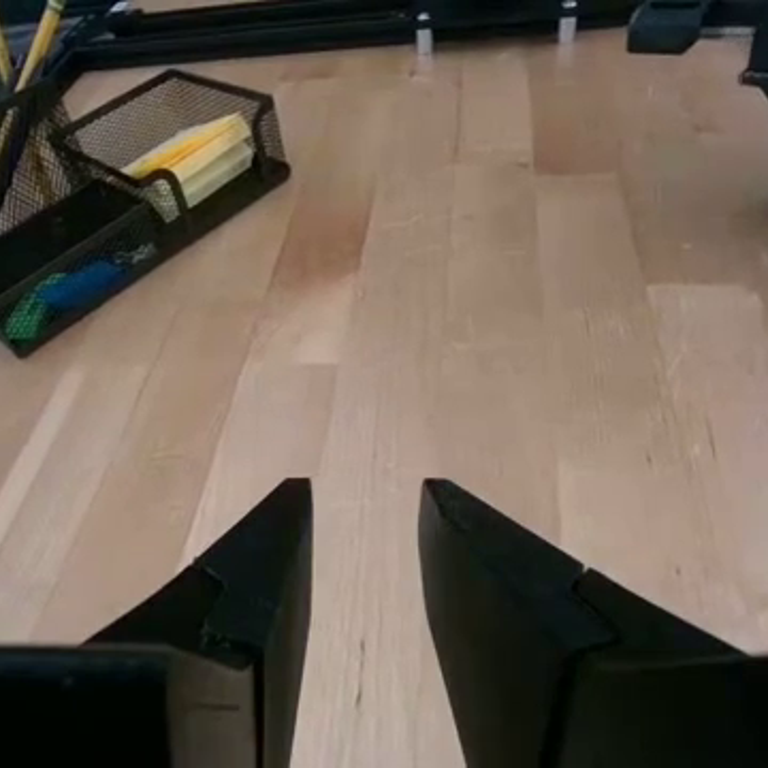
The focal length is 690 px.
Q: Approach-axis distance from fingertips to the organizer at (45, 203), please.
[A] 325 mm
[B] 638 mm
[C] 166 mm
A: A
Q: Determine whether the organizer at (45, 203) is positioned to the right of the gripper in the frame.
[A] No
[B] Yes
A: A
